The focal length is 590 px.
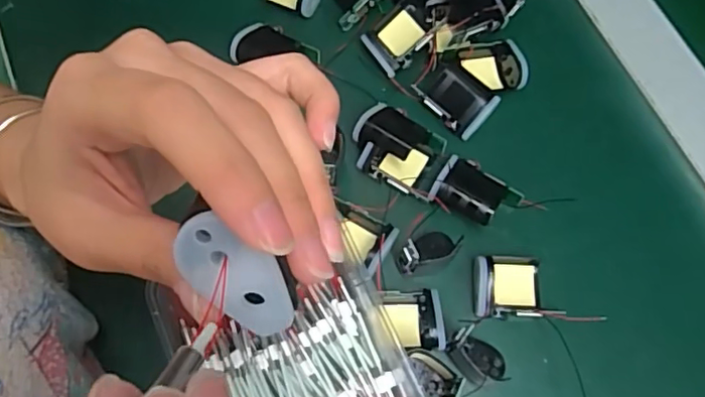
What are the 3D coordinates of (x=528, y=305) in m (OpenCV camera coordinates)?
(0.105, 0.064, 0.354)

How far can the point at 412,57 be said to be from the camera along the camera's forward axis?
0.407m

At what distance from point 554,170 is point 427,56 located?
0.115m

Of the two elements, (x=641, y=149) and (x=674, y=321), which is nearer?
(x=674, y=321)

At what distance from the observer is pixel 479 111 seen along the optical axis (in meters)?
0.386

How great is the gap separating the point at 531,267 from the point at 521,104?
0.374 ft

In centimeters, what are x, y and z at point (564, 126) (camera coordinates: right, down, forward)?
(14.2, -4.8, 39.8)

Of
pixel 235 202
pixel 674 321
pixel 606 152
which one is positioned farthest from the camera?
pixel 606 152

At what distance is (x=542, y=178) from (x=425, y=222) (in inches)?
3.22

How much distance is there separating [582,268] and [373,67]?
0.191 meters

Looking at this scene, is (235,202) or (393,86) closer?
(235,202)

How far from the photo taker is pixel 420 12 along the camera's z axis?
1.370ft

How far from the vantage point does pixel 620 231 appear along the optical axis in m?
0.371

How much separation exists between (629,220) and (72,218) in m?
0.329

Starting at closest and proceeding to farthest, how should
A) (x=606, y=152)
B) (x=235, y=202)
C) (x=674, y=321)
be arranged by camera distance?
(x=235, y=202) < (x=674, y=321) < (x=606, y=152)

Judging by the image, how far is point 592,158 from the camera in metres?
0.390

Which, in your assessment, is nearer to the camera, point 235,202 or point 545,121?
point 235,202

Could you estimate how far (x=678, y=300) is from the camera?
358 millimetres

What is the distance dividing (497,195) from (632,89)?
0.130 m

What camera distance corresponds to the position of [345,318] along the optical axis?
0.333m

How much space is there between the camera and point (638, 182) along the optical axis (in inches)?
15.08

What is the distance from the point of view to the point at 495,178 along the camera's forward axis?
0.379 m

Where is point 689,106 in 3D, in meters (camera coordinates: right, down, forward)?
(0.227, -0.062, 0.403)
